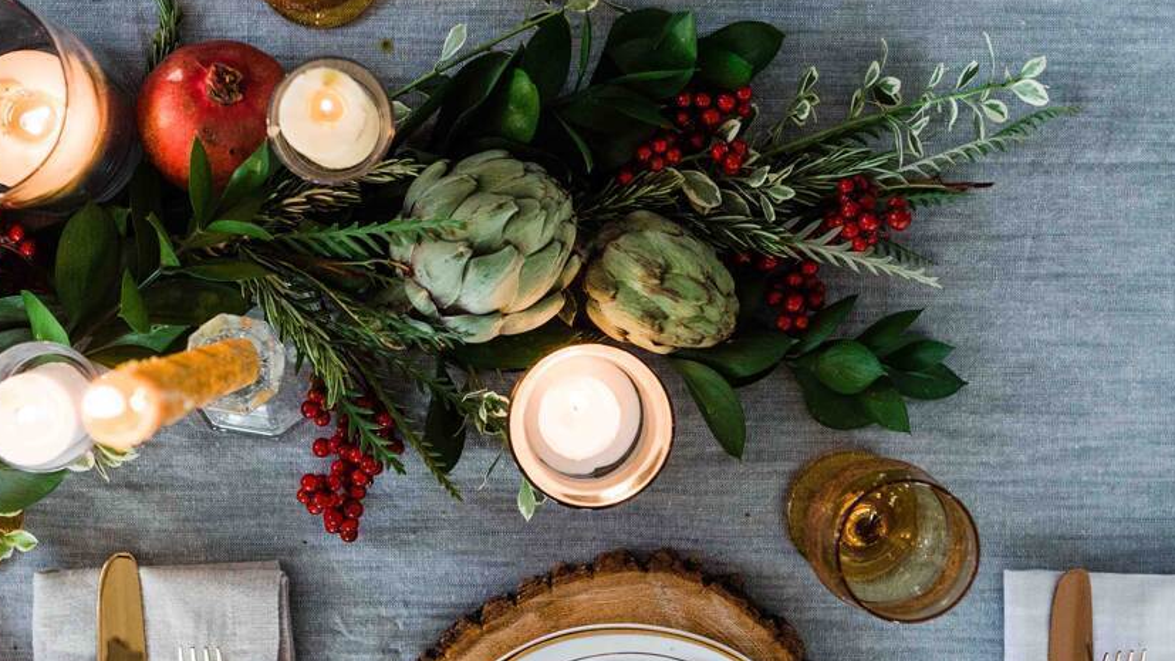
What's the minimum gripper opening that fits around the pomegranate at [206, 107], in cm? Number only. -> 8.6
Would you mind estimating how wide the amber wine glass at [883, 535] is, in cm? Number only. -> 9.1
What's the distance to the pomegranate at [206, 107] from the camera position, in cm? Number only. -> 76.5
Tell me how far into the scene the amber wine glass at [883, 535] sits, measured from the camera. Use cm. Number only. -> 84.0
